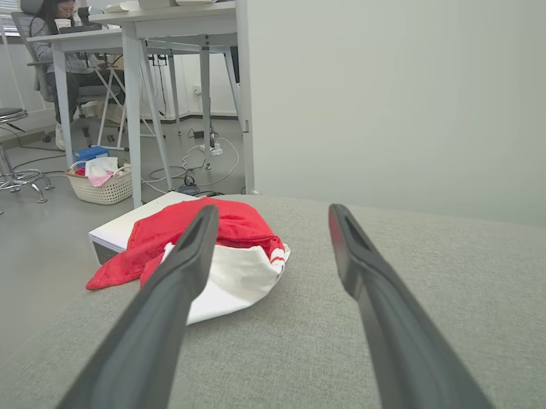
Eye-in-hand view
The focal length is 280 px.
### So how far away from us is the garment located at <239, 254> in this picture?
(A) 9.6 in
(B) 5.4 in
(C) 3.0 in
(A) 9.6 in

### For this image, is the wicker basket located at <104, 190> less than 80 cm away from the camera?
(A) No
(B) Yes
(A) No

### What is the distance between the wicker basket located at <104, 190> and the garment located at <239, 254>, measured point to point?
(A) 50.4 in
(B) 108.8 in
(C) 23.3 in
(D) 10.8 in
(A) 50.4 in

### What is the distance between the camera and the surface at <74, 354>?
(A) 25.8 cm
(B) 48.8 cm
(A) 25.8 cm

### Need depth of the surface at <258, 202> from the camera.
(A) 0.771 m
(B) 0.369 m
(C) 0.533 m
(C) 0.533 m

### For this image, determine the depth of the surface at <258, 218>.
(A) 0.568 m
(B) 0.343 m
(B) 0.343 m

